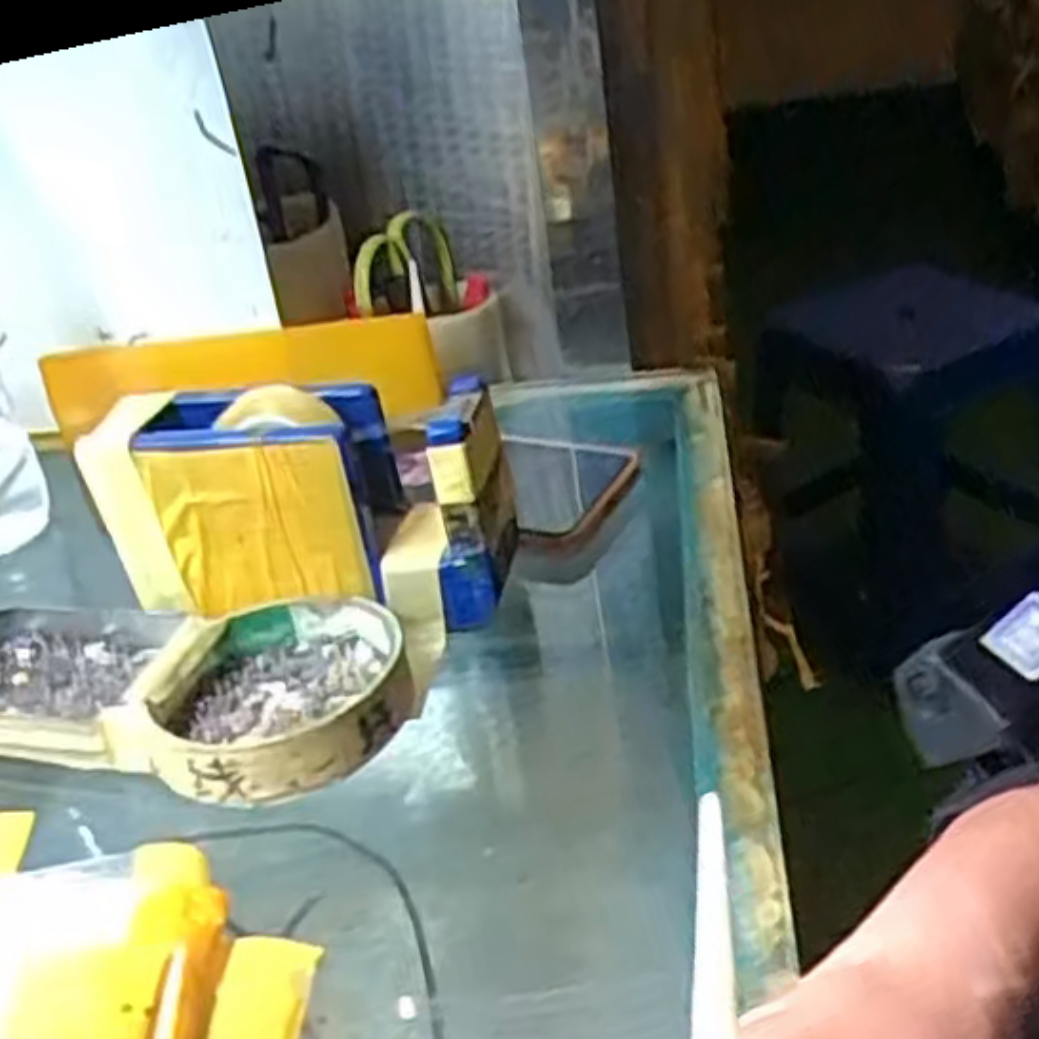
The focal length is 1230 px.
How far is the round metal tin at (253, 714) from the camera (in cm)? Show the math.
Edges: (135, 738), (407, 658)
Actual size: about 9.2 cm
Size in the image = sqrt((407 - 135)^2 + (738 - 658)^2) = 284 px
Distance = focal length * actual size / size in the image = 1230 * 9.2 / 284 = 39.8 cm
